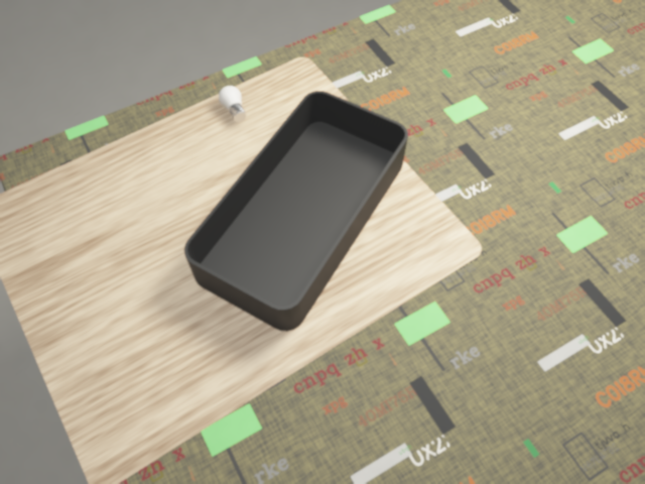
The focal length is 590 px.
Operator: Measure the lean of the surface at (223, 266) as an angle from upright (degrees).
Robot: About 90 degrees.
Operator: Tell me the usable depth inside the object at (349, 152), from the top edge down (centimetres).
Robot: About 4.9 centimetres.
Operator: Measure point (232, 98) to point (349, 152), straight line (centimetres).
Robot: About 15.5 centimetres.
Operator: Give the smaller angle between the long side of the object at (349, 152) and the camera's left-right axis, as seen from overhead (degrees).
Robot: About 60 degrees.
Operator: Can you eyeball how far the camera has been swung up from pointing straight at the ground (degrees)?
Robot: About 31 degrees.
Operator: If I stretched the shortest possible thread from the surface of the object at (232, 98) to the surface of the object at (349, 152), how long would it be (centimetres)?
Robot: About 6.5 centimetres.
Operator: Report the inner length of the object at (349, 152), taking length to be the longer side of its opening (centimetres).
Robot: About 25.0 centimetres.
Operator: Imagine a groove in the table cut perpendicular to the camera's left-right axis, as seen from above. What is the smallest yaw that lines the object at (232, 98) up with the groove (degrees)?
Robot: About 25 degrees.
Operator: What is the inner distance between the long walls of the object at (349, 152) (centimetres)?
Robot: About 12.2 centimetres.
